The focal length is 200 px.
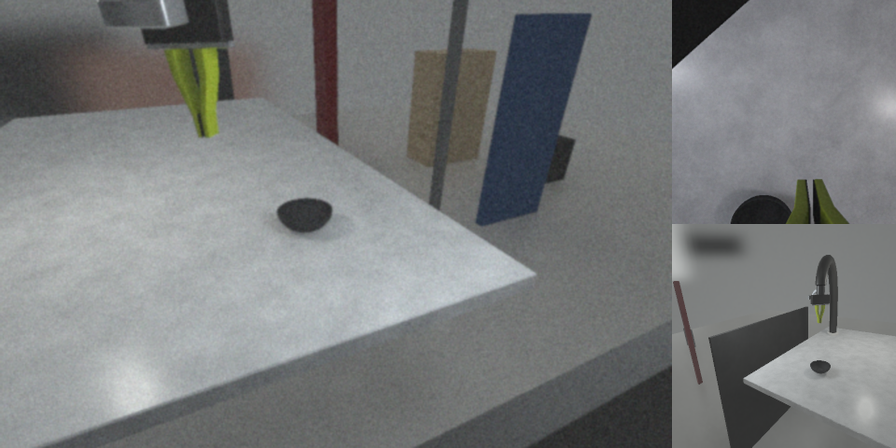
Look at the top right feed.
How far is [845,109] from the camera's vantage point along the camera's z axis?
1.086ft

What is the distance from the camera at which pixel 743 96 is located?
1.114 feet

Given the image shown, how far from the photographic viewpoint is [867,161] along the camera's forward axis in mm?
343

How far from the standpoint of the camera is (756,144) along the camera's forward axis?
35.1 centimetres

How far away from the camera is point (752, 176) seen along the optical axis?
362mm

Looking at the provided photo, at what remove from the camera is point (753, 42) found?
1.063 ft

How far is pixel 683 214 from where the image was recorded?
382mm

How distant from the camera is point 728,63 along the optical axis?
332mm
